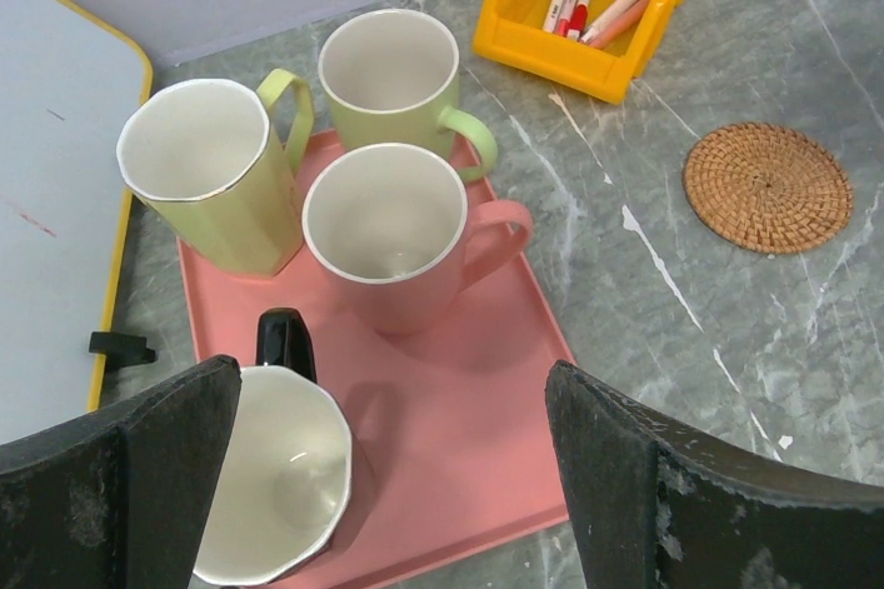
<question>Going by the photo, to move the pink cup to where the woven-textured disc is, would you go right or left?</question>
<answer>Right.</answer>
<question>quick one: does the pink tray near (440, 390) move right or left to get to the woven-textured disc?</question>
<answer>Right.</answer>
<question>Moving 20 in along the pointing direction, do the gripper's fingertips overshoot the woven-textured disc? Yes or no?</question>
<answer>Yes.</answer>
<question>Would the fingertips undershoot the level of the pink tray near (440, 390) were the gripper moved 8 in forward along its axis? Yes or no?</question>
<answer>No.</answer>
